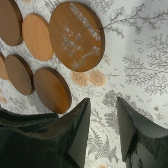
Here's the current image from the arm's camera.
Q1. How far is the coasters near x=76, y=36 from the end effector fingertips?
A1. The straight-line distance between the gripper tips and the coasters near x=76, y=36 is 13.4 cm.

